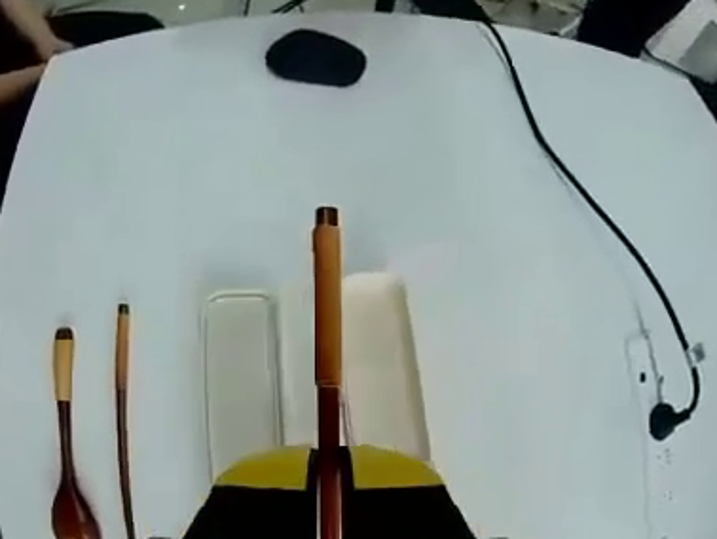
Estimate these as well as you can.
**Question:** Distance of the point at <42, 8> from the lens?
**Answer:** It's about 55.2 cm away.

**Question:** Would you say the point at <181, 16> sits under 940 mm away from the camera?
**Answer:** No.

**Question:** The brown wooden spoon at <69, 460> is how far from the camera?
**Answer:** That's 20.7 cm.

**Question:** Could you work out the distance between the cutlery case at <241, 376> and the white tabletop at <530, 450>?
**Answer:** My estimate is 22.7 cm.

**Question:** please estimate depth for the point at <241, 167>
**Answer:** I'd say 32.1 cm.

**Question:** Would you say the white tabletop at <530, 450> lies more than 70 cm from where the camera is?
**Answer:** No.

